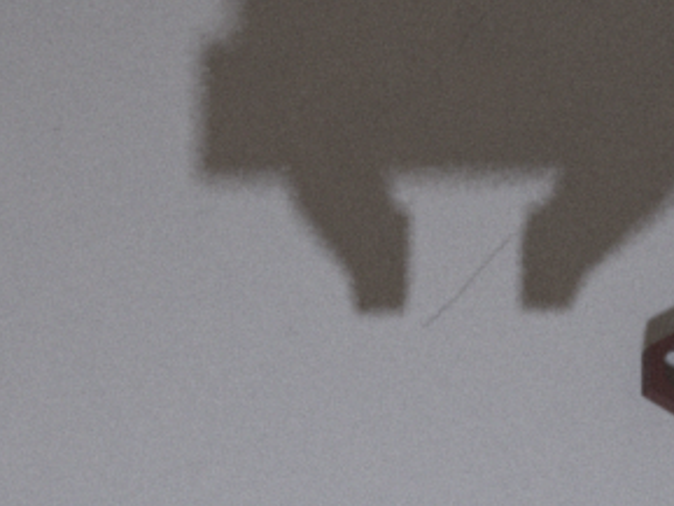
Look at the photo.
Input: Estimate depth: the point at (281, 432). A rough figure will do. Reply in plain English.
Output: Relative to the camera, the point at (281, 432) sits at a depth of 22 cm.
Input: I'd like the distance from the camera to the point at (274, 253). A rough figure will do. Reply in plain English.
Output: The point at (274, 253) lies at roughly 24 cm from the camera.
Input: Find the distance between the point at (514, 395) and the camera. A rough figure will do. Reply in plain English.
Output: Relative to the camera, the point at (514, 395) sits at a depth of 22 cm.
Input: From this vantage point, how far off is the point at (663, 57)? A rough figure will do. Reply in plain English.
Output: The distance between the camera and the point at (663, 57) comes out to 25 cm.
